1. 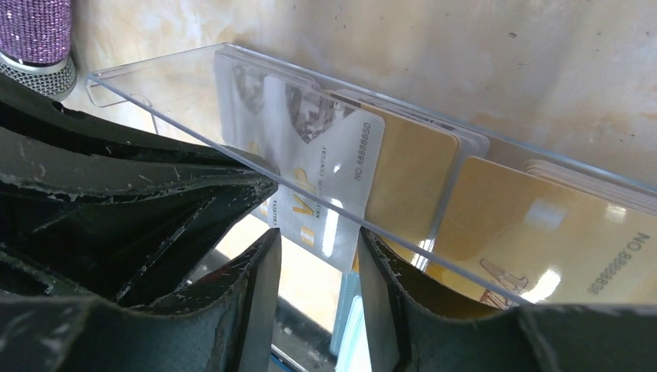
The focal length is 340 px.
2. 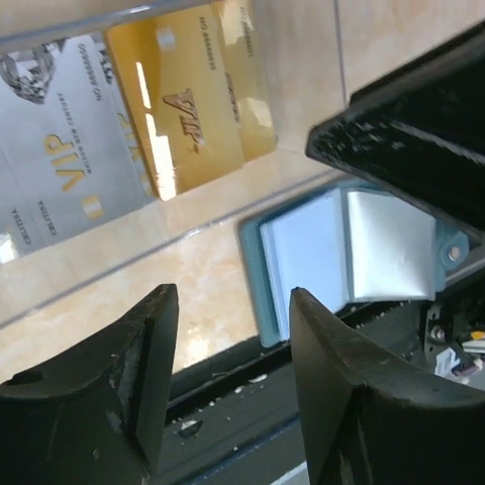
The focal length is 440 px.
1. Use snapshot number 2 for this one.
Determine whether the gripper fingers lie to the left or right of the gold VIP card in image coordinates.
right
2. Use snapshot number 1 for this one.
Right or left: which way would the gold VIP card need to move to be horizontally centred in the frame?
left
